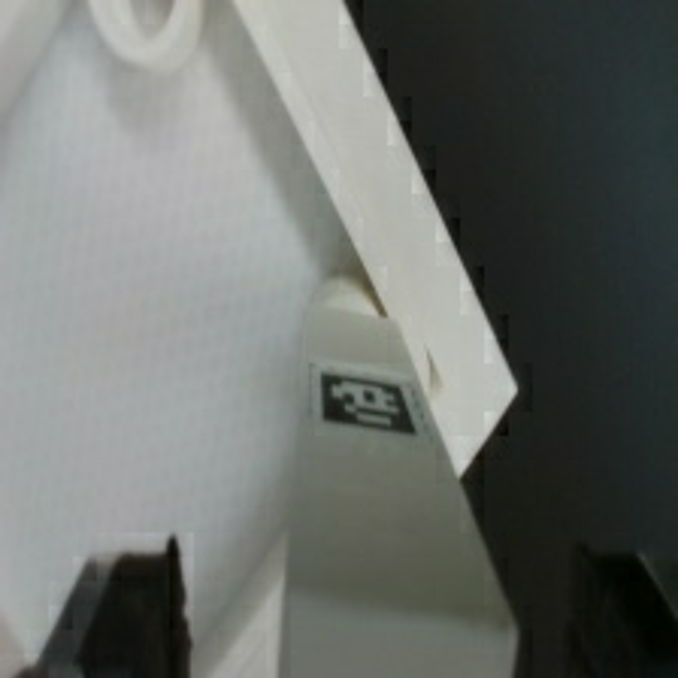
### What's the difference between how far point x=497, y=385 is and how far point x=434, y=516 is from the camera? A rough figure will do.
0.10 m

### Give me the depth of point x=192, y=531. A rough figure will do.
0.21 m

### Tell me the distance between the camera and point x=276, y=467. A rough figure will do.
0.21 m

### Tell me how far into the scene point x=155, y=122 sits, measured from the camera. A rough figure will do.
0.19 m

